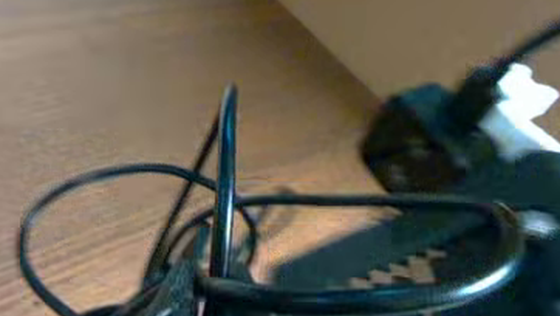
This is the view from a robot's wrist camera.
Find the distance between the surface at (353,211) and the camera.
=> The camera sees the surface at (353,211) at a depth of 0.698 meters.
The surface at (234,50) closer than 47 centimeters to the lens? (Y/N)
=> N
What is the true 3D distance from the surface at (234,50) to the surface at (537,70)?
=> Measured point to point, the surface at (234,50) and the surface at (537,70) are 0.458 meters apart.
